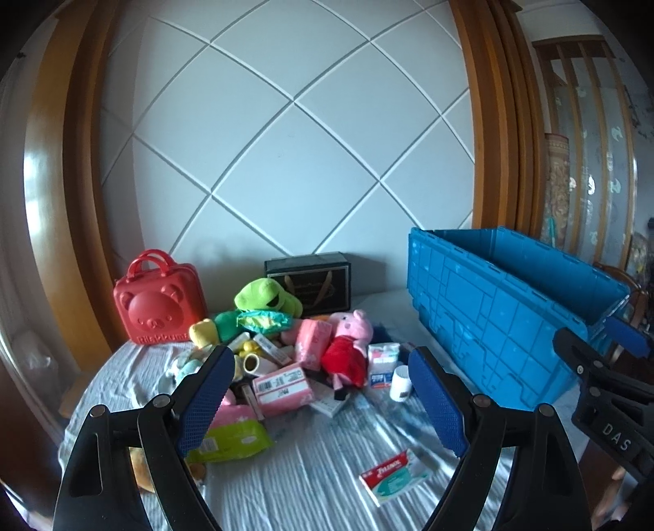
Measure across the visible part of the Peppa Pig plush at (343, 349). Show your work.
Actual size ≈ 9.1 cm
Endpoints: (328, 347), (367, 353)
Size in the image = √((367 − 328)² + (353 − 347)²) = 39 px
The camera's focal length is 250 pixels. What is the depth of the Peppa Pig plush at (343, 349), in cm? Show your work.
Depth = focal length × actual size ÷ size in the image = 250 × 9.1 ÷ 39 = 58.3 cm
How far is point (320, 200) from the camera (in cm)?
85.3
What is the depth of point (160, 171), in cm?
68.9
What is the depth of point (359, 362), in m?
0.539
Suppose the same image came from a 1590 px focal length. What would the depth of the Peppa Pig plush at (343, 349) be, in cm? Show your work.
Depth = focal length × actual size ÷ size in the image = 1590 × 9.1 ÷ 39 = 371.0 cm
